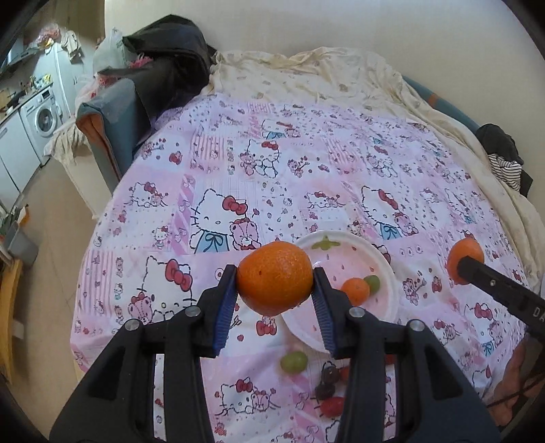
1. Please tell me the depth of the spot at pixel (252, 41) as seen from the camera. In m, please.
Around 1.02 metres.
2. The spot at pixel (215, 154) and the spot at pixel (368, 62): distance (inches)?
I get 52 inches.
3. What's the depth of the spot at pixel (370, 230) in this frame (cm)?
The depth is 34 centimetres.
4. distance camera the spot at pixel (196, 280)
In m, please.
I'd estimate 0.26 metres.
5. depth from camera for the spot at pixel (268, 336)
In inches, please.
About 9 inches from the camera.
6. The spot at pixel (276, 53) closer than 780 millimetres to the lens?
no
